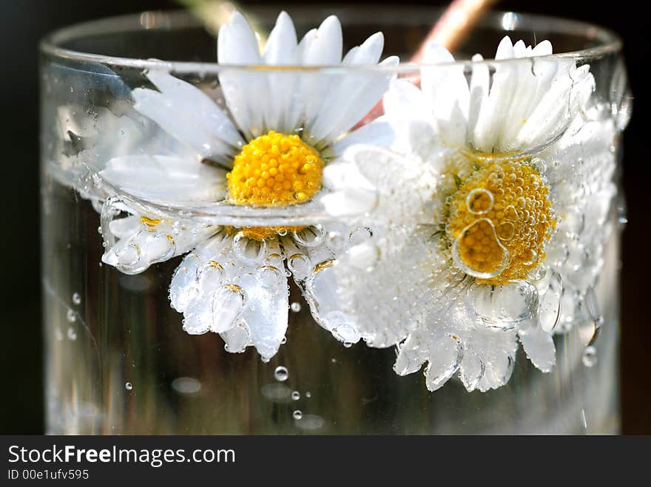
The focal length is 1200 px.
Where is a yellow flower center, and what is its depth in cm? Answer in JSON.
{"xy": [501, 222], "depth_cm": 11.8}
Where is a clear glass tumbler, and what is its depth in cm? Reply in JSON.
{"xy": [302, 242], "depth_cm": 11.9}
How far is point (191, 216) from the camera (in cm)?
12.0
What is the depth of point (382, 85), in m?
0.118
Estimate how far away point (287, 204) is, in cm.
11.8
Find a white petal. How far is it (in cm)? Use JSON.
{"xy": [240, 80], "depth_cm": 12.0}
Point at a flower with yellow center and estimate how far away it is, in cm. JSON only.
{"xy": [481, 214], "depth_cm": 11.7}
